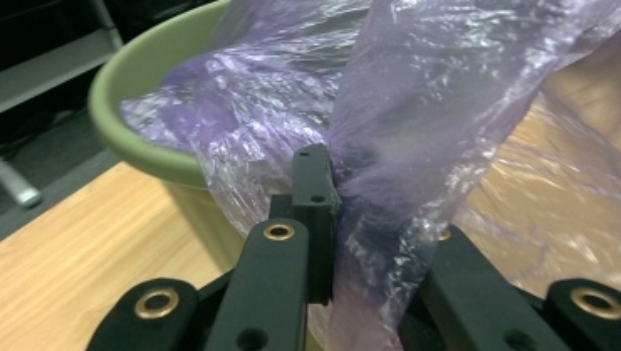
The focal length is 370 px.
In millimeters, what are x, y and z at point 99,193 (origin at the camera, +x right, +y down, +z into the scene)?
(-249, 22, 425)

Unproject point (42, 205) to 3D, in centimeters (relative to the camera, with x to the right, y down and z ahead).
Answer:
(-106.3, 12.0, 142.1)

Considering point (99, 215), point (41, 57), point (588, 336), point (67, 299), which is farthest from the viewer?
point (41, 57)

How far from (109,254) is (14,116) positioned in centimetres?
188.4

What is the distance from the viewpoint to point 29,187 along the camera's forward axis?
1.462 metres

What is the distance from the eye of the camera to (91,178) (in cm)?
151.5

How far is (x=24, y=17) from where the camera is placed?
1605 millimetres

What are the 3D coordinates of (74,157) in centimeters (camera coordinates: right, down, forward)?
(-108.5, -8.5, 165.0)

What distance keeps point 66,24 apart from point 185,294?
86.03 inches

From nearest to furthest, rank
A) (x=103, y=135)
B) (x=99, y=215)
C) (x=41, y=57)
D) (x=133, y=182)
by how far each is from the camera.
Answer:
(x=103, y=135), (x=99, y=215), (x=133, y=182), (x=41, y=57)

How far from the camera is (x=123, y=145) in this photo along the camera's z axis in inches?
4.92

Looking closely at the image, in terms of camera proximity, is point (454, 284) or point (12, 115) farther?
point (12, 115)

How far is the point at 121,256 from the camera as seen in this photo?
350mm

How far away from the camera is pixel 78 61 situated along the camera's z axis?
1.733 meters

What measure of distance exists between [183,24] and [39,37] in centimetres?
193.8

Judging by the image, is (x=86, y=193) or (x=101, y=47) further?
(x=101, y=47)

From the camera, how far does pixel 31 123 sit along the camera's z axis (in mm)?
1793

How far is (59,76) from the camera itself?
168.2cm

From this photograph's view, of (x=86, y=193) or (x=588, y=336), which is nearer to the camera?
(x=588, y=336)

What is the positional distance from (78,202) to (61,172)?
4.657ft

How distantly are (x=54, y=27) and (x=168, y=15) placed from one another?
54.6 centimetres

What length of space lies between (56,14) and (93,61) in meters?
0.251

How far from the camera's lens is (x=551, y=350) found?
45 millimetres
